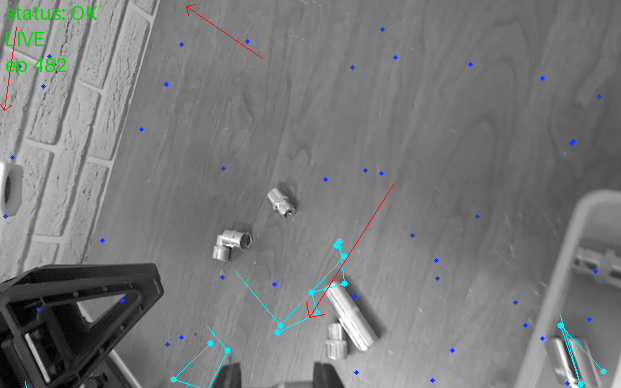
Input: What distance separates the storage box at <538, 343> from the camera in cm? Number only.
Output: 17.7
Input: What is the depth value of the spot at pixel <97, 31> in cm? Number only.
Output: 51.8
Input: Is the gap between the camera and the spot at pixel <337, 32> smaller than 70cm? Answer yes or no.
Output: Yes
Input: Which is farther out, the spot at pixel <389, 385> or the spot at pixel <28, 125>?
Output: spot at pixel <28, 125>
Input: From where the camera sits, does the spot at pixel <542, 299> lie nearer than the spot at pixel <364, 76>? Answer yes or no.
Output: Yes
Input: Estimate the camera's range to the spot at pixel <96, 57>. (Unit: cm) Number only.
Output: 52.3
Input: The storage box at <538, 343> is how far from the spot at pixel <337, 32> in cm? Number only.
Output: 27.0
